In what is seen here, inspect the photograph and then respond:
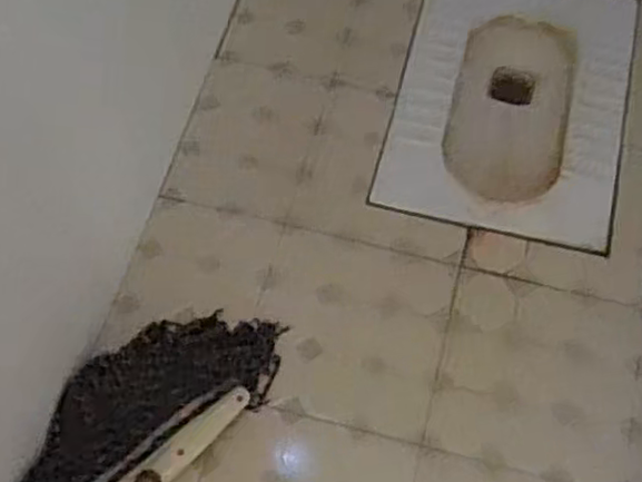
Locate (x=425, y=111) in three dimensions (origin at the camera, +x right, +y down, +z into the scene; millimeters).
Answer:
(190, -234, 1374)

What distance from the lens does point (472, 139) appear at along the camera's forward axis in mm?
1412

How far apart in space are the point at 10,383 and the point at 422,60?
0.889 metres

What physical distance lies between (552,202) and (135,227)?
69.7 cm

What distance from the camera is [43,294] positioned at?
3.545ft

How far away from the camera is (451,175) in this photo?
131.3 cm

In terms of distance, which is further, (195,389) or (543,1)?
(543,1)

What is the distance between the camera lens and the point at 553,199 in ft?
4.198

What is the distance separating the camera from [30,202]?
1.037m

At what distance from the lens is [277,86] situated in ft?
4.682

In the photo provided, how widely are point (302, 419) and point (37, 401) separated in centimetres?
36.8

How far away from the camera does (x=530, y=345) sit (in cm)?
117.4

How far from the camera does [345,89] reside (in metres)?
1.422

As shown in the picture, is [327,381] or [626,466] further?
[327,381]

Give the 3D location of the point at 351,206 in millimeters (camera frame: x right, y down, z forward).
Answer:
(51, -58, 1276)

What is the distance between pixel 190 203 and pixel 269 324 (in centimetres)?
24.6

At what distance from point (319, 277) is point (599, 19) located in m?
0.735

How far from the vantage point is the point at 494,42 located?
1.518 m

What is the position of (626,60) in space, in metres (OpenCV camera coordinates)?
(0.573, -0.338, 1.396)

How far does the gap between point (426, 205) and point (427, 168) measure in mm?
82

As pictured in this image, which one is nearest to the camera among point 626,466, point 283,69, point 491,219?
point 626,466

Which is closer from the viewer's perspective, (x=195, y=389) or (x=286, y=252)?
(x=195, y=389)

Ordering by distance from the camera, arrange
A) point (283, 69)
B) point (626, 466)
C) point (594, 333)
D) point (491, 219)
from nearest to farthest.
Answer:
point (626, 466) < point (594, 333) < point (491, 219) < point (283, 69)
